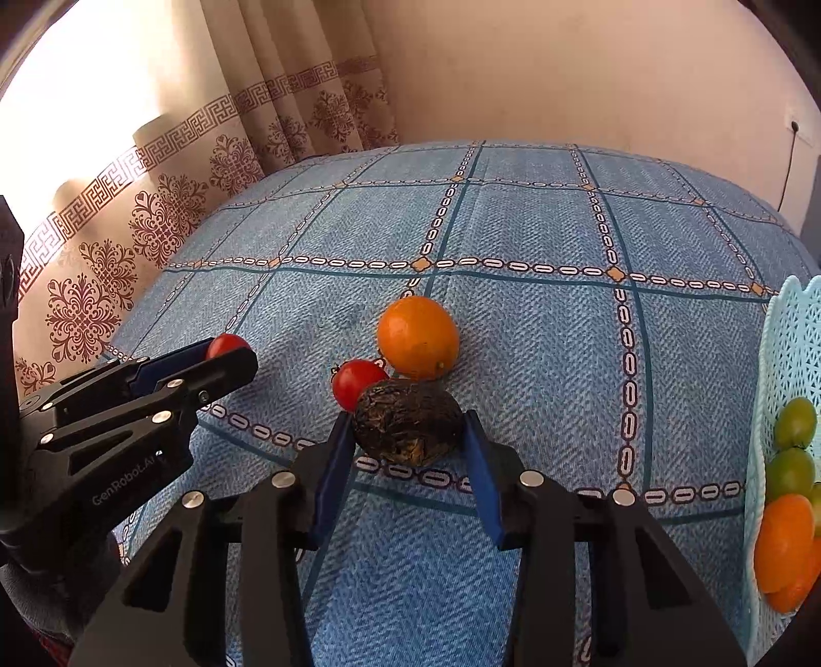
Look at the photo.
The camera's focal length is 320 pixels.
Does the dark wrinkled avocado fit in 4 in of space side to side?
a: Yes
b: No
a
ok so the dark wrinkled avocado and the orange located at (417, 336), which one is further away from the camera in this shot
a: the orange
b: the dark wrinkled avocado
a
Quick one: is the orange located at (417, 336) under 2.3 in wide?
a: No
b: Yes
b
